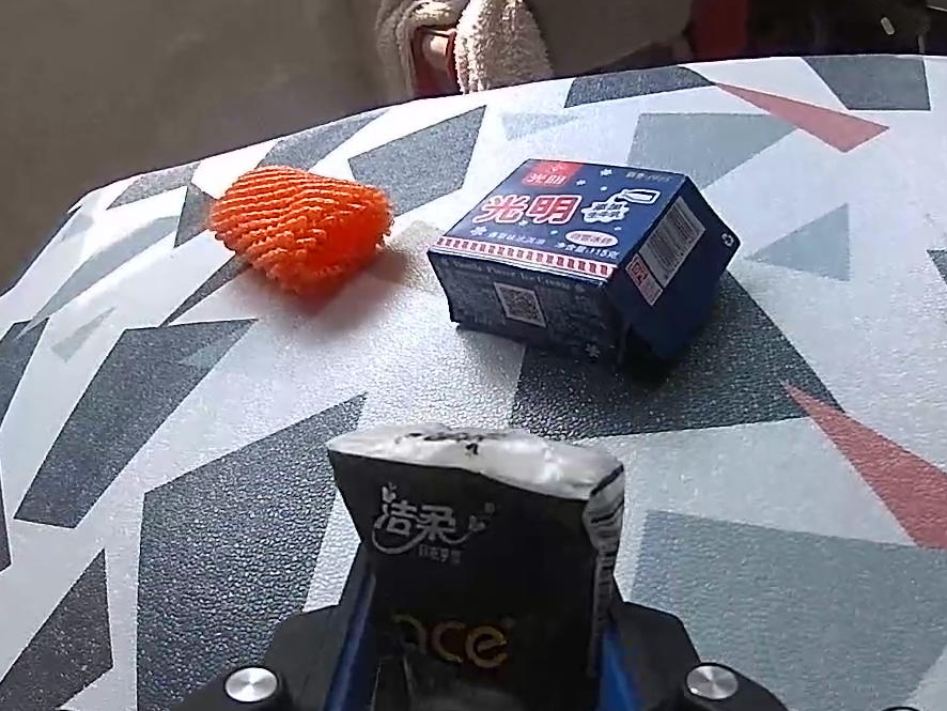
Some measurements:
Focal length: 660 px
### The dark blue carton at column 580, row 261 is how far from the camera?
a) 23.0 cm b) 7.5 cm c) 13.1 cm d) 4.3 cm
a) 23.0 cm

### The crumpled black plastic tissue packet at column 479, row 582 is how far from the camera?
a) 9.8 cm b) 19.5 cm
a) 9.8 cm

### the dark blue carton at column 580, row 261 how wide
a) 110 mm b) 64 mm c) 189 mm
a) 110 mm

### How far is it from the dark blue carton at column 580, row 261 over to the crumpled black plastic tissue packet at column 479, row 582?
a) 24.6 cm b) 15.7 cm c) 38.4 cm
b) 15.7 cm

